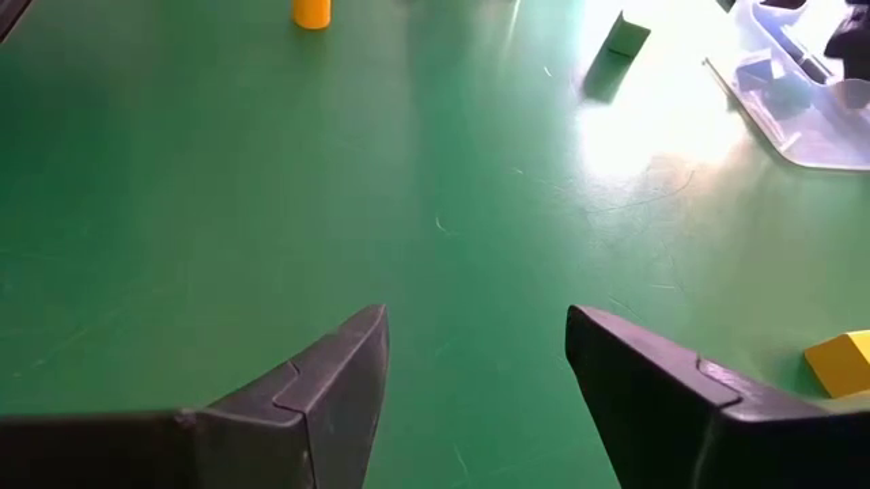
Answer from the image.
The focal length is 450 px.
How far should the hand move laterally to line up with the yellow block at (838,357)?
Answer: right 219 mm
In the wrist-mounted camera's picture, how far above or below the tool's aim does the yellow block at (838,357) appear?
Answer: down 96 mm
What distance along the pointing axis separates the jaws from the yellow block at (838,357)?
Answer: 124 mm
